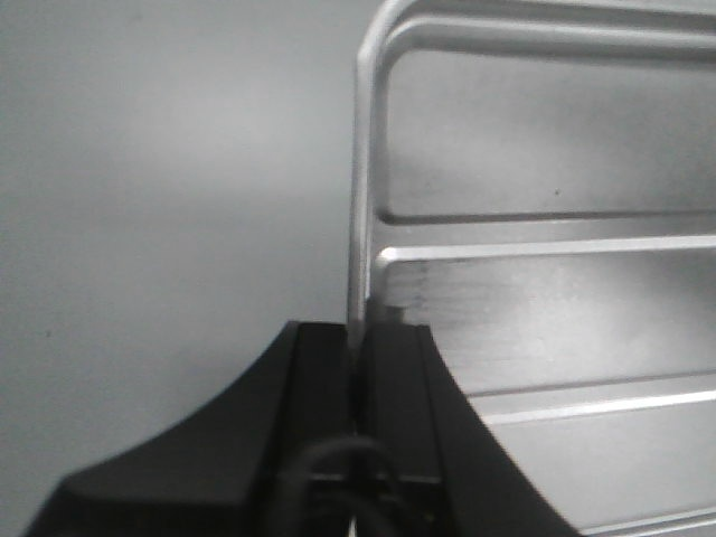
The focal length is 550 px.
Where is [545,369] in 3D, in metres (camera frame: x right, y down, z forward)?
(0.061, 0.038, 0.169)

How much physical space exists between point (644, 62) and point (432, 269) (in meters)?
0.082

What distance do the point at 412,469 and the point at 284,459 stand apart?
0.018 meters

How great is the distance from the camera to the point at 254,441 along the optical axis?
70 mm

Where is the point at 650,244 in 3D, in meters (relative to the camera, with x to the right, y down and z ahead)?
(0.090, 0.000, 0.165)

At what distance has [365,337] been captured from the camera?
0.112m

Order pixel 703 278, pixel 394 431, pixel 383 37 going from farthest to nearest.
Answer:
pixel 703 278 > pixel 383 37 > pixel 394 431

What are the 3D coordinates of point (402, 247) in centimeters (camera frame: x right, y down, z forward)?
(1.5, 0.1, 14.5)

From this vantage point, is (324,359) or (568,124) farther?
(568,124)

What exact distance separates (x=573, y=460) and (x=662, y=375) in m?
0.039

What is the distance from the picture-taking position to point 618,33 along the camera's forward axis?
0.146 meters

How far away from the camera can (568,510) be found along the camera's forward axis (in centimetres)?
18.1

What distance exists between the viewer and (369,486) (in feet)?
0.242

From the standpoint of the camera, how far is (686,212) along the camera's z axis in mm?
168

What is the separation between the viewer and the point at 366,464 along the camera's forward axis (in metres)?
0.075

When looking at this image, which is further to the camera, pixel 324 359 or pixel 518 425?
pixel 518 425

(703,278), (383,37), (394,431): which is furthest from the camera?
(703,278)

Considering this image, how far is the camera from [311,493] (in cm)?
7.3

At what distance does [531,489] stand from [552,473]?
0.124 metres

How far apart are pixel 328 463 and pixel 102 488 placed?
0.030 m

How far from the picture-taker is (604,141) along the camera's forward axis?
0.159 meters
